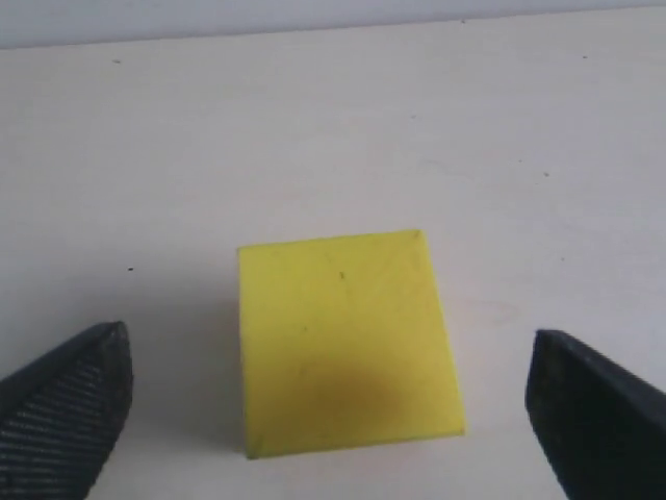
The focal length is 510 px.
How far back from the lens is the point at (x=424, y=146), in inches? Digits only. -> 9.6
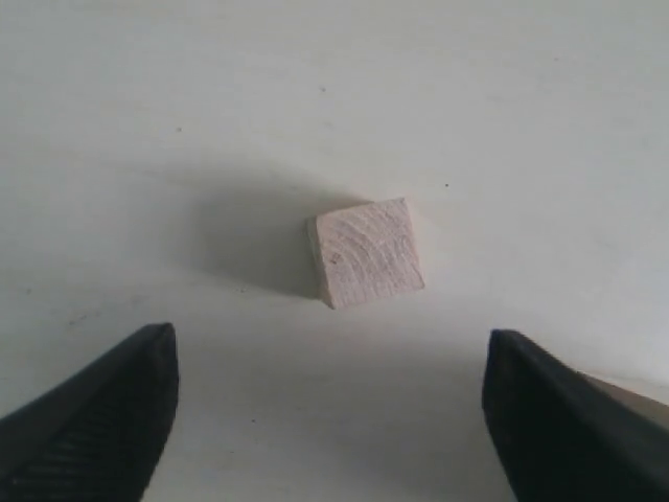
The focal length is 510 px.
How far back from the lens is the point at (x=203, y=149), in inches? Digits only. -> 9.4
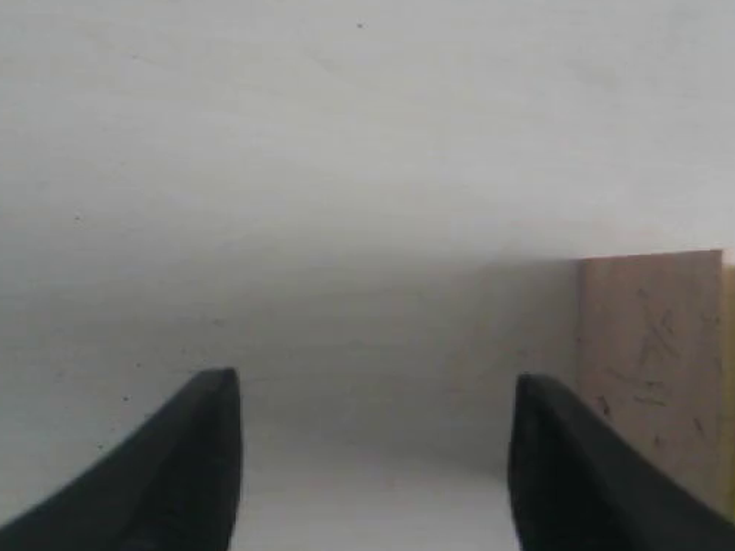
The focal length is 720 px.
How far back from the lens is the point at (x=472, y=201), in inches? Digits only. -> 9.8
